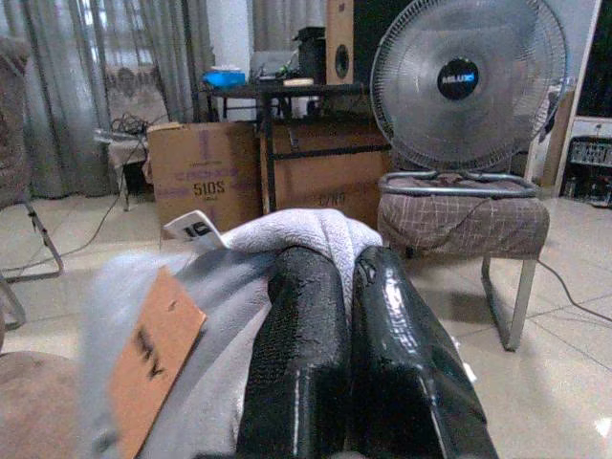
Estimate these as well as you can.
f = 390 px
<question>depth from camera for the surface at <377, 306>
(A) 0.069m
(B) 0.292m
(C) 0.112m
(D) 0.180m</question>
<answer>(A) 0.069m</answer>
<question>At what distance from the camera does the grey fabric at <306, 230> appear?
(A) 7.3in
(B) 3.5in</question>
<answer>(B) 3.5in</answer>
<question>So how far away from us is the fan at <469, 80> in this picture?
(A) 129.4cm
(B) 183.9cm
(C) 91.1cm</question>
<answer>(C) 91.1cm</answer>
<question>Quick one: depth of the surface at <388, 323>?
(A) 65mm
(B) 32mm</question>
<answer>(A) 65mm</answer>
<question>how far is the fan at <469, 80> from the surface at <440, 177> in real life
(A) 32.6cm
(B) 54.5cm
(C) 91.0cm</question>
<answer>(A) 32.6cm</answer>
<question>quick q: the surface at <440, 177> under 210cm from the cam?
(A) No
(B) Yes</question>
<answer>(B) Yes</answer>
